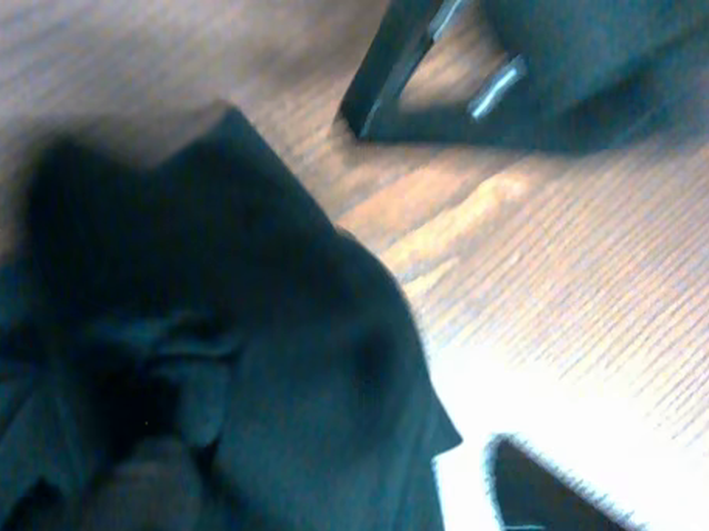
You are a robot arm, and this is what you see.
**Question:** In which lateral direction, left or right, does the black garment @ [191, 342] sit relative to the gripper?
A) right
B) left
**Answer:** B

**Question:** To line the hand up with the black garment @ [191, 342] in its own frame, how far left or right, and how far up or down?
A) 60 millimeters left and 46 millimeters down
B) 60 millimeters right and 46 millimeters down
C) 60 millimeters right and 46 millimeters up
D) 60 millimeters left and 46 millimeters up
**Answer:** A

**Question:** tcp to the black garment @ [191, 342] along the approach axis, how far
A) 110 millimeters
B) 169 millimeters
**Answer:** A

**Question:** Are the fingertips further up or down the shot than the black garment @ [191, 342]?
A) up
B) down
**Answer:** B

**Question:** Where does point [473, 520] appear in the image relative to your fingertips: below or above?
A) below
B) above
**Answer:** A

